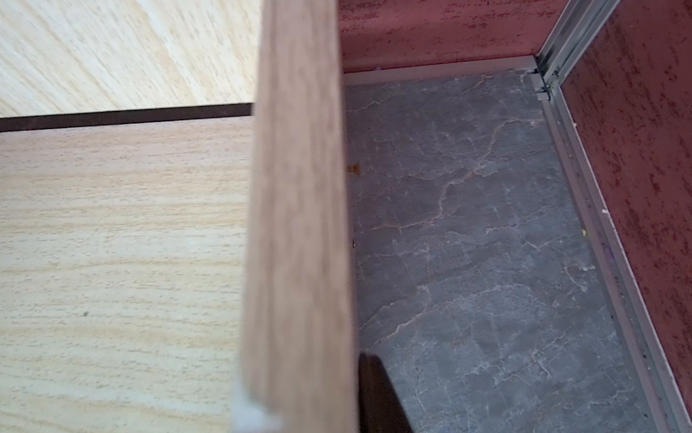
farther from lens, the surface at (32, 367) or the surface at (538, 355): The surface at (538, 355).
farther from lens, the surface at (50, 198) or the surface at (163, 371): The surface at (50, 198).
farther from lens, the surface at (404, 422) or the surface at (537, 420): The surface at (537, 420).
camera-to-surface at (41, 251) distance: 153 mm.
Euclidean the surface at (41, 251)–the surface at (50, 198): 23 mm.
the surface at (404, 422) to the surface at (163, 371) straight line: 108 mm.
